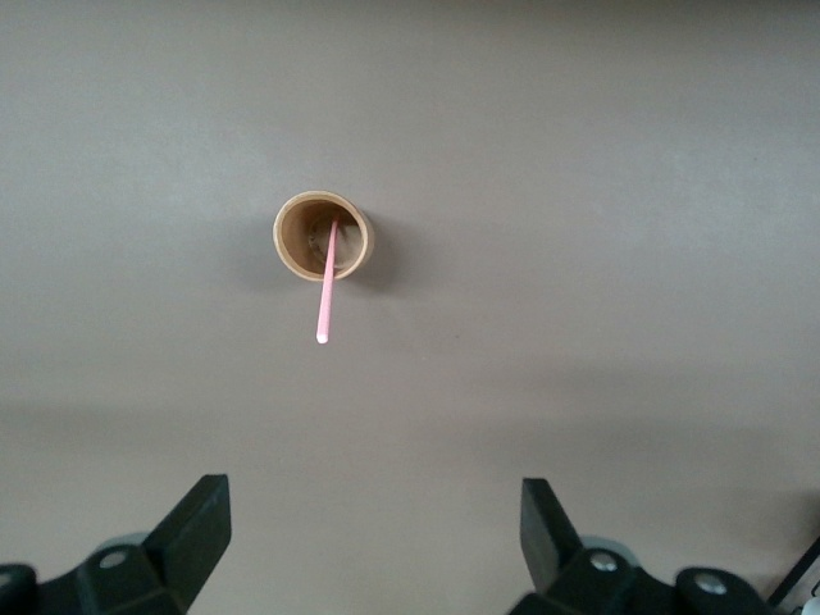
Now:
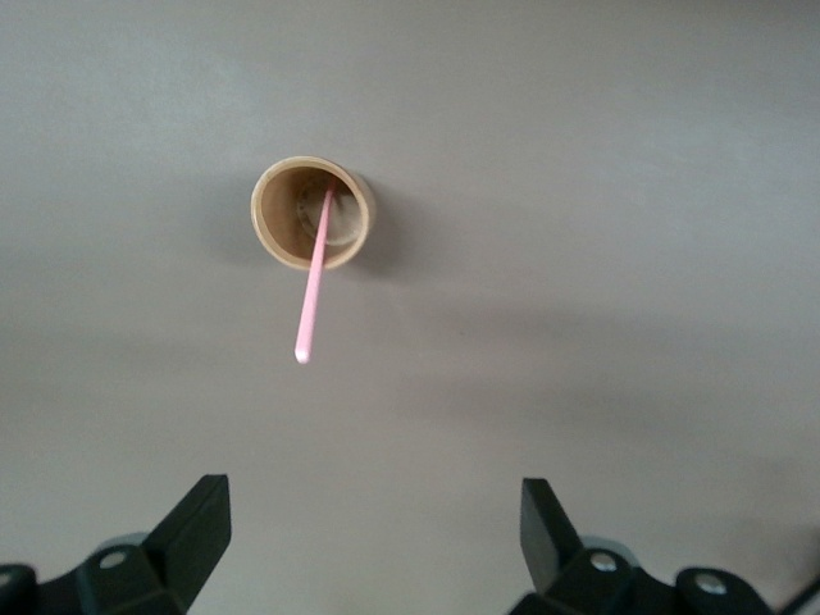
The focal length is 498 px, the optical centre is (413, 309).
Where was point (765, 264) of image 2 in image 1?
[716, 255]
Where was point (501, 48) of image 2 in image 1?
[468, 96]
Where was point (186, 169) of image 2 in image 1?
[215, 216]
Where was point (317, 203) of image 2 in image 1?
[325, 233]
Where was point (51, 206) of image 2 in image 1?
[104, 257]
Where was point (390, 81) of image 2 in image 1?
[379, 131]
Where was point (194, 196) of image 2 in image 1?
[222, 238]
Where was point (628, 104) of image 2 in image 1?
[578, 131]
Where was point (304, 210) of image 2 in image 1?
[314, 241]
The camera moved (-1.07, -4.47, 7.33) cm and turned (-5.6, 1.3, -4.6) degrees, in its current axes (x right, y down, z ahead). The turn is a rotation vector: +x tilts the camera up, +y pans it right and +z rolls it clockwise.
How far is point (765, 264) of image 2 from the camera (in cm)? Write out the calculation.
Same point in image 1: (716, 255)
Lens distortion: small
With the camera's turn undone = (716, 255) rotated by (5.6, -1.3, 4.6) degrees = (710, 230)
Disparity in x = 710 - 765 = -55 px
Pixels from centre = 710 - 413 = 297 px
Depth = (focal length × move right - pixels from centre × move ahead) / disparity = (498 × (-1.07) - 297 × 7.33) / (-55) = (-532.86 - 2177.01) / (-55) = -2709.87 / (-55) = 49.3 cm
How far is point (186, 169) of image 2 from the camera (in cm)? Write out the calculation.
Same point in image 1: (215, 216)
Lens distortion: small
With the camera's turn undone = (215, 216) rotated by (5.6, -1.3, 4.6) degrees = (207, 147)
Disparity in y = 147 - 169 = -22 px
Pixels from centre = 147 - 309 = -162 px
Depth = (focal length × move down - pixels from centre × move ahead) / disparity = (498 × (-4.47) - (-162) × 7.33) / (-22) = (-2226.06 - (-1187.46)) / (-22) = -1038.6 / (-22) = 47.2 cm
